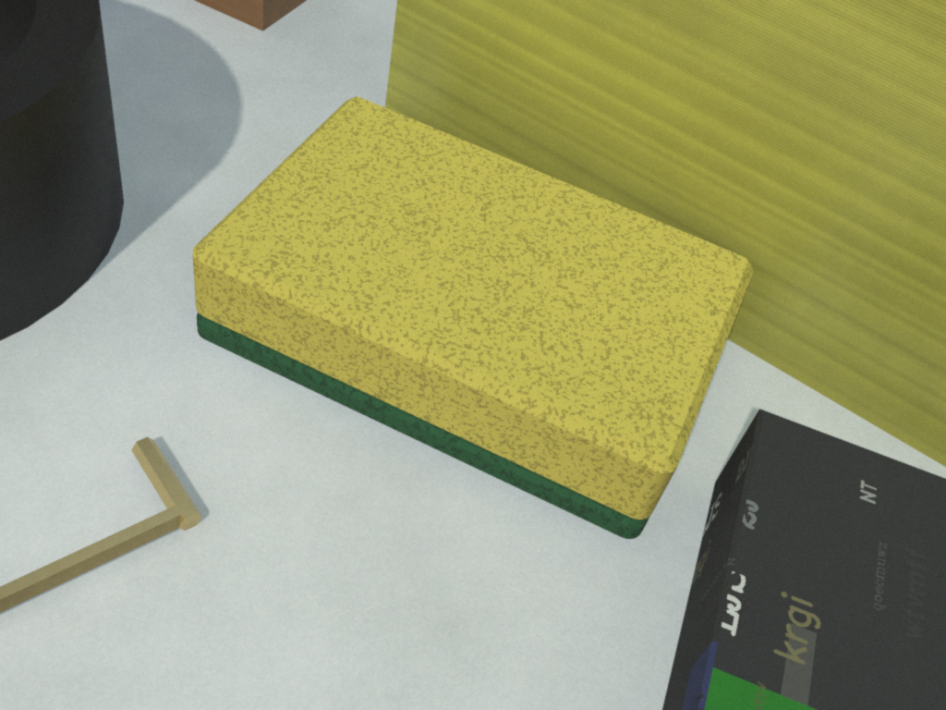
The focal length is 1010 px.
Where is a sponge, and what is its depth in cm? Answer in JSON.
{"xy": [476, 309], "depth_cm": 19.1}
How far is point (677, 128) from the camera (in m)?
0.210
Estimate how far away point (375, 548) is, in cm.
18.3
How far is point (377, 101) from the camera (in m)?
0.273
